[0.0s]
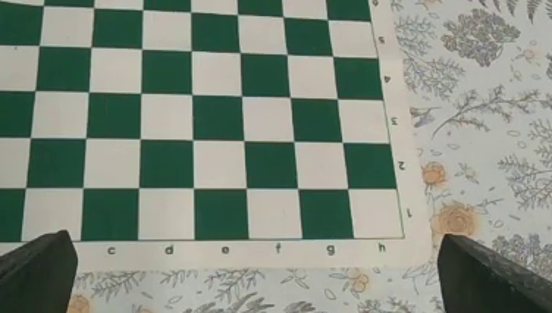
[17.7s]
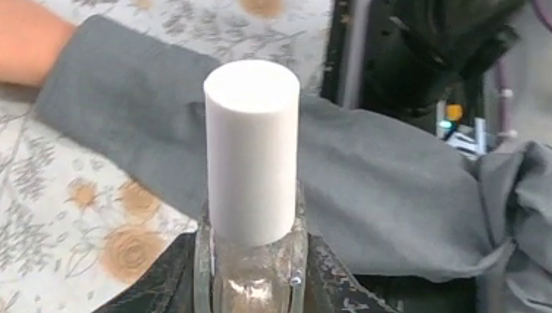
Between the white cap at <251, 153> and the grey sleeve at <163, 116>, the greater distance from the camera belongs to the grey sleeve.
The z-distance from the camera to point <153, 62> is 42 cm.
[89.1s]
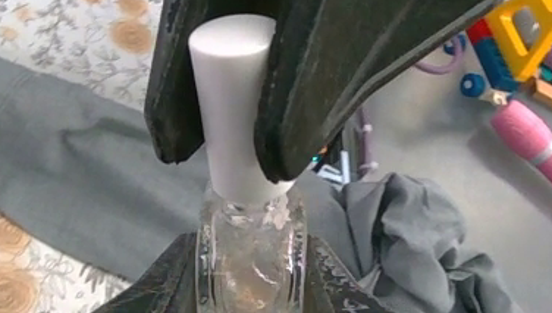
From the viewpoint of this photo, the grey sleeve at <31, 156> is 41 cm away.
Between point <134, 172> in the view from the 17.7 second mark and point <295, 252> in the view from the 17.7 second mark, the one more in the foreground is point <295, 252> in the view from the 17.7 second mark.
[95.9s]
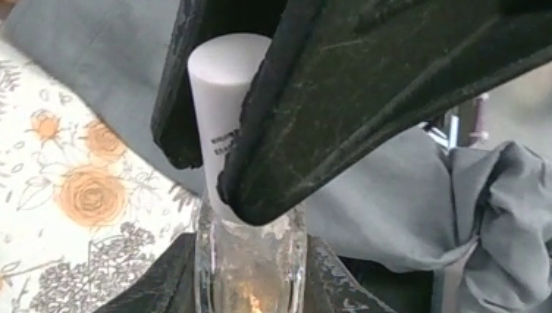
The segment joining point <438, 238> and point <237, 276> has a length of 32 cm.
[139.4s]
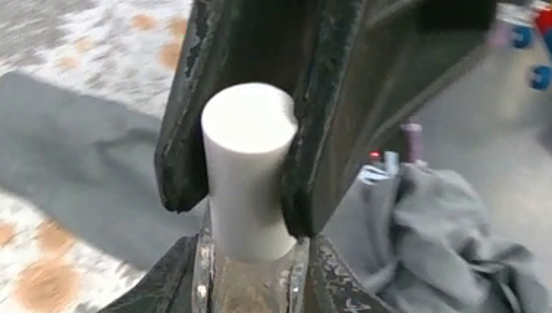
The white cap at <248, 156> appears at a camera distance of 10 cm.
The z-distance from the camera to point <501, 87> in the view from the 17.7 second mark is 58 cm.
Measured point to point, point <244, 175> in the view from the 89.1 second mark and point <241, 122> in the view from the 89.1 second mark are 1 cm apart.
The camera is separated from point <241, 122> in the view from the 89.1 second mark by 11 cm.
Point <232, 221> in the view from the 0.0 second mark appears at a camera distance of 43 cm.
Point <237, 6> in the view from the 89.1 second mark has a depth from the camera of 12 cm.
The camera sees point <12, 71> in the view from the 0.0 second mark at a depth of 44 cm.
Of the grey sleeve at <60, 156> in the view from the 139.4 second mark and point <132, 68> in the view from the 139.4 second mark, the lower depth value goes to the grey sleeve at <60, 156> in the view from the 139.4 second mark.
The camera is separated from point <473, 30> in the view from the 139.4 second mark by 14 cm.
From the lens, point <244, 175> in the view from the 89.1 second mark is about 11 cm away.
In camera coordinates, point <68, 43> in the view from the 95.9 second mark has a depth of 40 cm.
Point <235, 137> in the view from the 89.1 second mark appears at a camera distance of 11 cm.
